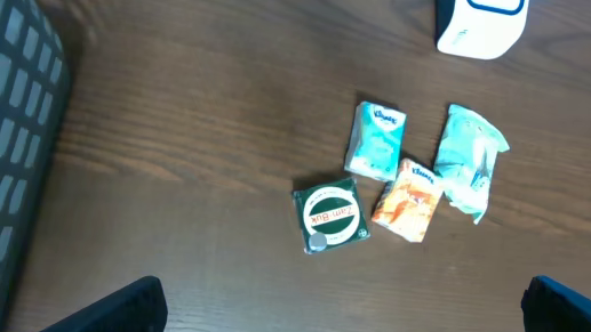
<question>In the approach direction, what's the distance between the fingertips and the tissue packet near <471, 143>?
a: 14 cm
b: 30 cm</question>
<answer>b</answer>
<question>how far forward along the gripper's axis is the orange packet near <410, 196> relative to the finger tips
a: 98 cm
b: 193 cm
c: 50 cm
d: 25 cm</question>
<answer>d</answer>
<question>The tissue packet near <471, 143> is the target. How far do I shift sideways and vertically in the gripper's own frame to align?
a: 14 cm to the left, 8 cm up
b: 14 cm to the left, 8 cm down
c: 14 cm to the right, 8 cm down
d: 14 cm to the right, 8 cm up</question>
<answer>c</answer>
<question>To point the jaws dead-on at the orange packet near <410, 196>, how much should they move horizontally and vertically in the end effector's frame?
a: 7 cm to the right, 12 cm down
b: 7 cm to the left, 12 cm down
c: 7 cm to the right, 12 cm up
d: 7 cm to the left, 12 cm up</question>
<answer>a</answer>
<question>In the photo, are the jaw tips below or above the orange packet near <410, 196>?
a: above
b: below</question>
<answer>b</answer>
